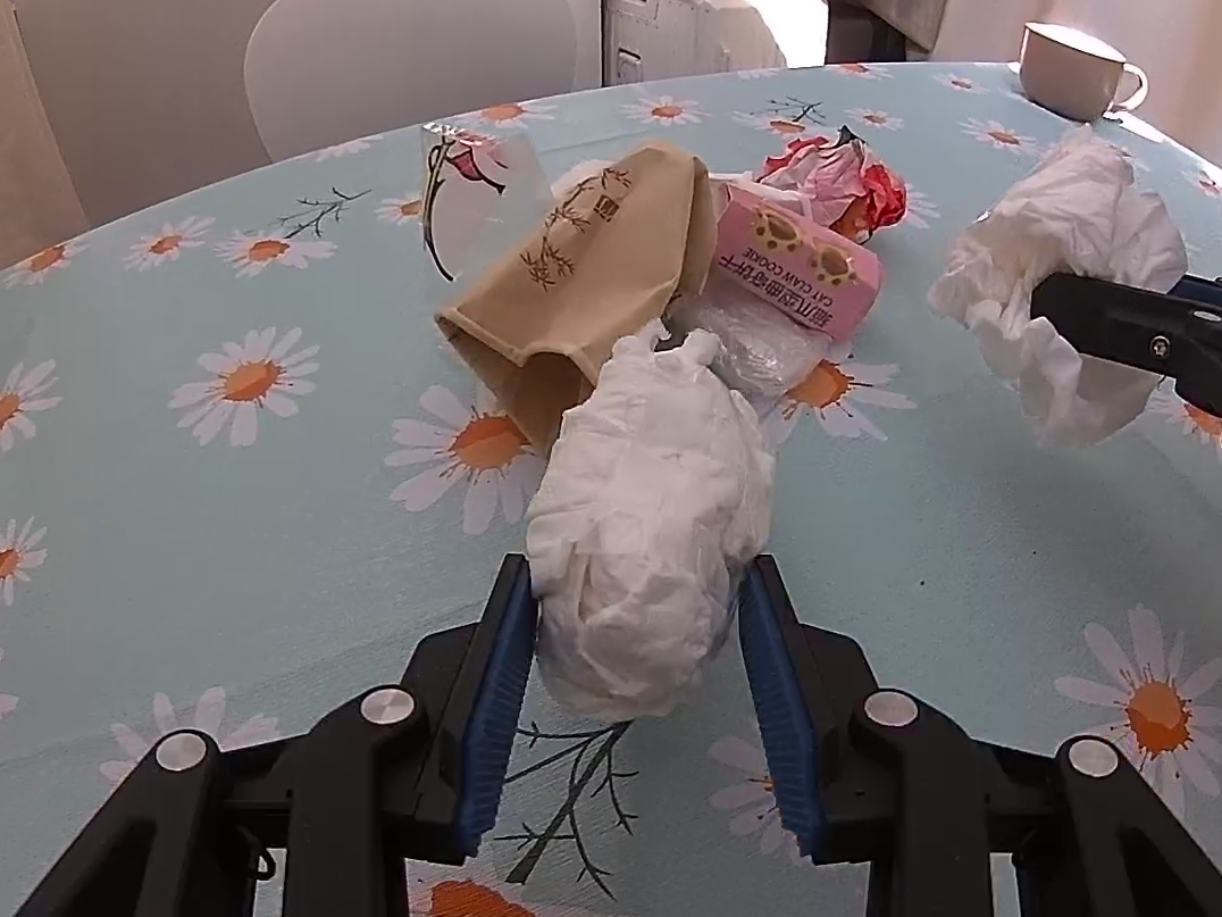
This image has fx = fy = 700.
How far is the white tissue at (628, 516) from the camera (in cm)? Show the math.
Actual size ≈ 3.7 cm
Edge pixels: (541, 483), (747, 563)
Size in pixels = √((747 − 541)² + (563 − 483)²) = 221 px
Depth = focal length × actual size / size in pixels = 700 × 3.7 / 221 = 11.7 cm
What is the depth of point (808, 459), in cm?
20.5
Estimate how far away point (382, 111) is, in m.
0.712
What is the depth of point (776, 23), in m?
0.993
